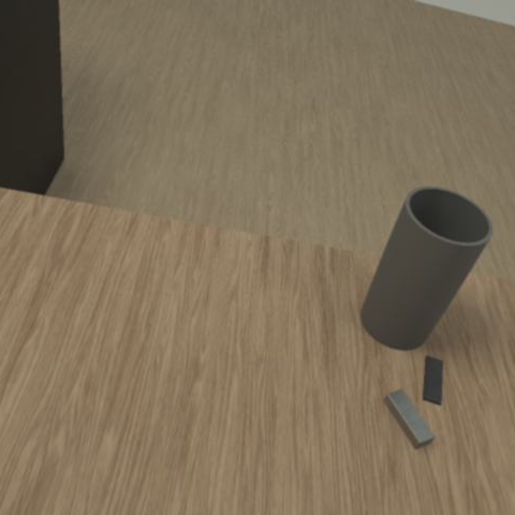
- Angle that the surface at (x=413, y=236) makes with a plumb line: 0°
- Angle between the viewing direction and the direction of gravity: 48°
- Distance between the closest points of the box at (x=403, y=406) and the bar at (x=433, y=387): 26 mm
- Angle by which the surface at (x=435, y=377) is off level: 0°
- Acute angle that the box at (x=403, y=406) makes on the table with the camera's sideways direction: 65°
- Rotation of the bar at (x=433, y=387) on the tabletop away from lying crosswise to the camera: 75°
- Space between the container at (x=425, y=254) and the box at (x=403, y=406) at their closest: 68 mm
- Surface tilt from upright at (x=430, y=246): 0°
